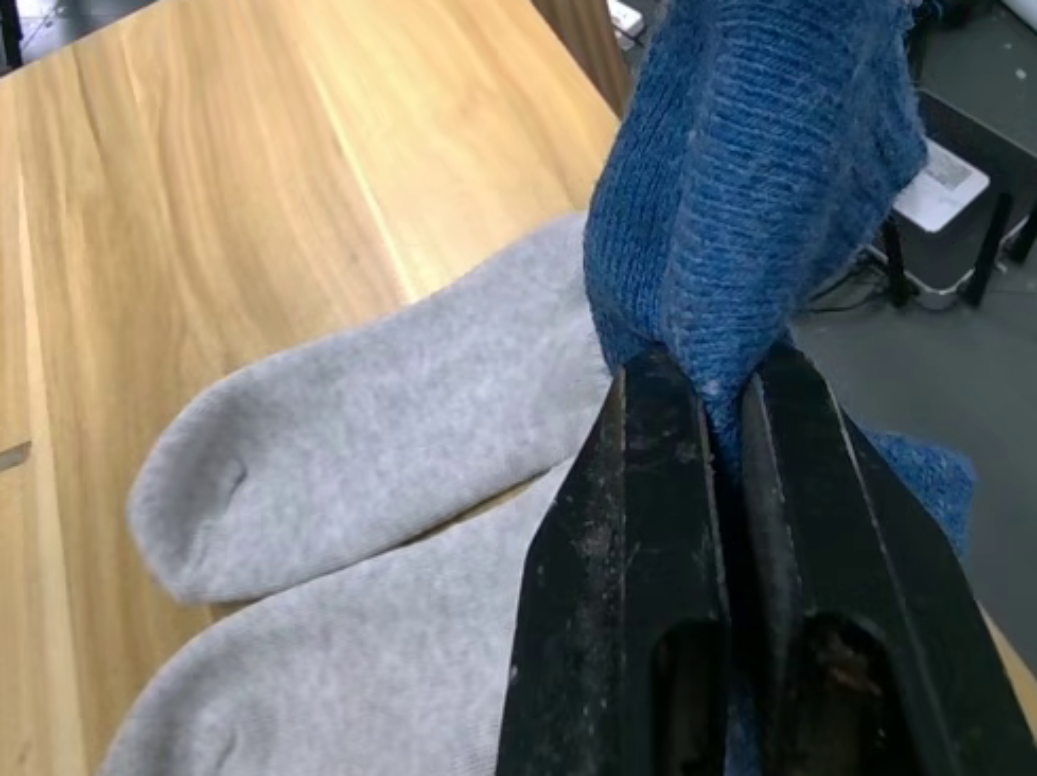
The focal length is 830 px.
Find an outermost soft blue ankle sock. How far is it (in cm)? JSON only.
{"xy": [768, 145], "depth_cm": 8.2}
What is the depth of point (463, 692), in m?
0.214
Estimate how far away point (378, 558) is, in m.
0.236
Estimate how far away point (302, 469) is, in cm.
26.0
